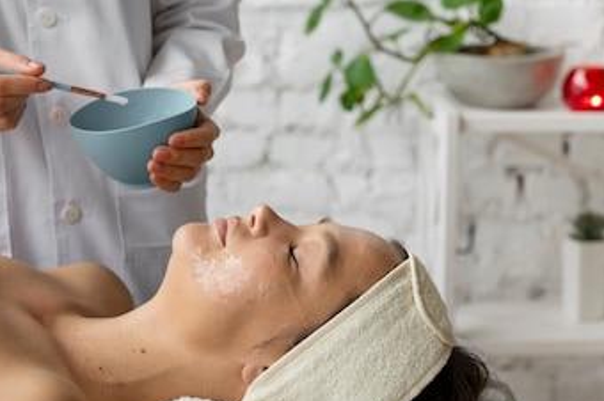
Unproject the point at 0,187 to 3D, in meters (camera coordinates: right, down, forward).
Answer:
(-0.43, -0.02, 1.95)

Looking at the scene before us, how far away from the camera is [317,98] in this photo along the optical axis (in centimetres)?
303

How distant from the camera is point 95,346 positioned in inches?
67.9

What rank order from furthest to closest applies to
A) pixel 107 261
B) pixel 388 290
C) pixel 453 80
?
pixel 453 80
pixel 107 261
pixel 388 290

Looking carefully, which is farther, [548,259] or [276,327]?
[548,259]

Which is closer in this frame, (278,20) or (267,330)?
(267,330)

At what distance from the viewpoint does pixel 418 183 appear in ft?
10.1

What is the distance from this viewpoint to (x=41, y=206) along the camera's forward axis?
1.97 m

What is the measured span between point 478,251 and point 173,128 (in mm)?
1524

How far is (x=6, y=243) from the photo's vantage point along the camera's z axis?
1.97 meters

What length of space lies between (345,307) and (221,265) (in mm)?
167

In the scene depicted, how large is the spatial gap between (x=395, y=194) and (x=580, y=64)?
50cm

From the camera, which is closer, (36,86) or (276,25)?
(36,86)

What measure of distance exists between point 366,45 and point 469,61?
1.08ft

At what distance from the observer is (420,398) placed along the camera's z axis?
66.9 inches

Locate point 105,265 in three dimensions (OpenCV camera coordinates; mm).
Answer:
(-292, 96, 2028)

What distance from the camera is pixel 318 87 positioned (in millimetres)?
3025

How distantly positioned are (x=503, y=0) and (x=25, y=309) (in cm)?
160

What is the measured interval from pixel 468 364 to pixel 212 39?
617 mm

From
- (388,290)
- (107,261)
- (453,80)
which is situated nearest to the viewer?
(388,290)

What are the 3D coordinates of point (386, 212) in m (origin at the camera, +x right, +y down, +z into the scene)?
(0.19, 0.03, 3.10)

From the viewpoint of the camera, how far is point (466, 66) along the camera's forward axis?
275 cm

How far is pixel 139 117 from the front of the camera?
72.5 inches
